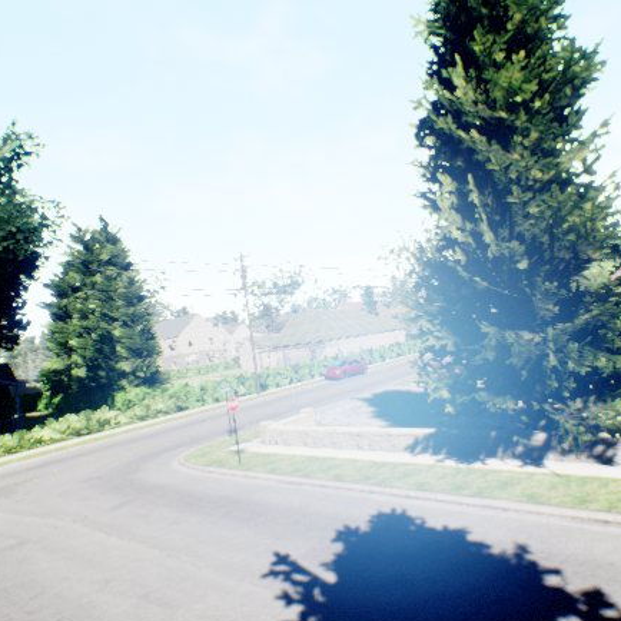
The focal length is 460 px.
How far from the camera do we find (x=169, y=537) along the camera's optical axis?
10895 mm

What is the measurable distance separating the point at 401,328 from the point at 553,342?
65.8m

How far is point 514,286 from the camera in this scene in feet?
38.6

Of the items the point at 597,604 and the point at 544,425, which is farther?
the point at 544,425

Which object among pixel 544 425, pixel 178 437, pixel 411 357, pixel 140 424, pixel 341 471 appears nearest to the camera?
pixel 544 425

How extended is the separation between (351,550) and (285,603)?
1.83 meters

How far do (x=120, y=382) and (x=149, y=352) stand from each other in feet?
12.4

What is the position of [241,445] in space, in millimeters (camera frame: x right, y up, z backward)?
(-2834, -5624, -19229)

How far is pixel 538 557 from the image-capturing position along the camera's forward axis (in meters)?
7.43

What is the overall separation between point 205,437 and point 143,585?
14375 millimetres

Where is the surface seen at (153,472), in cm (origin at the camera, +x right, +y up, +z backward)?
(-572, -599, -1724)

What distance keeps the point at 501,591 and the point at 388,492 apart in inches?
189

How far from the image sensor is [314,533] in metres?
9.82

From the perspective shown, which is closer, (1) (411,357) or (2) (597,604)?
(2) (597,604)

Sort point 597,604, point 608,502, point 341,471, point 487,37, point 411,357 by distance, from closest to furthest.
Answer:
point 597,604 < point 608,502 < point 487,37 < point 341,471 < point 411,357

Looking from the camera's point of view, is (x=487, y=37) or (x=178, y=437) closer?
(x=487, y=37)

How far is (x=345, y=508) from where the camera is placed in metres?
10.9

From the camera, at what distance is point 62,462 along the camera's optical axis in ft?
72.0

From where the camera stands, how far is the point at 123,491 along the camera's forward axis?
15.4 meters

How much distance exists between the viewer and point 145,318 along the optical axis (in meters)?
44.4

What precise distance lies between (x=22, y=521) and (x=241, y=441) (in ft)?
27.1

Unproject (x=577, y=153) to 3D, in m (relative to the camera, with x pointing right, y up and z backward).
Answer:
(7.03, 4.11, -11.64)

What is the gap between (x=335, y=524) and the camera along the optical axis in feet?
33.1
